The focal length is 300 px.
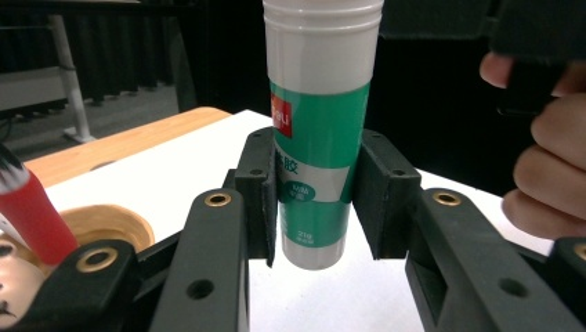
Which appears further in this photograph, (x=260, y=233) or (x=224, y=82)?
(x=224, y=82)

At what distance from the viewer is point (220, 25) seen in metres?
1.245

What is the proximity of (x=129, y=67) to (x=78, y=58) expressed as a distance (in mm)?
338

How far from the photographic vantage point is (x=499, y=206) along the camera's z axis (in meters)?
0.364

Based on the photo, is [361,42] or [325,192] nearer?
[361,42]

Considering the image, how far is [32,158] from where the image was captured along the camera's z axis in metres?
1.403

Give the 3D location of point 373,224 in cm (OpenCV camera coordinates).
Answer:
(1.9, 1.4, 7.0)

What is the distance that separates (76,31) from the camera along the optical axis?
5.824 feet

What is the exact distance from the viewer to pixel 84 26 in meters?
1.805

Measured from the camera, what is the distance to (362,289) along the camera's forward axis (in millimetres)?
237

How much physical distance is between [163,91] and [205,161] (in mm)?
2262

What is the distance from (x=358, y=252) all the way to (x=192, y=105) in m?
1.316

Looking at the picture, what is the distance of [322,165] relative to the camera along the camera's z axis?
0.233 ft

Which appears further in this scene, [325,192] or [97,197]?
[97,197]

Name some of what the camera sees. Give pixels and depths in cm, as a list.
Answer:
- wooden holder [104,226]: 17.1 cm
- glue stick [318,132]: 6.5 cm

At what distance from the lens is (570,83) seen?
0.132 m

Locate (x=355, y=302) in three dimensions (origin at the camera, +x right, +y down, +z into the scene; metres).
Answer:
(0.048, 0.103, 0.226)
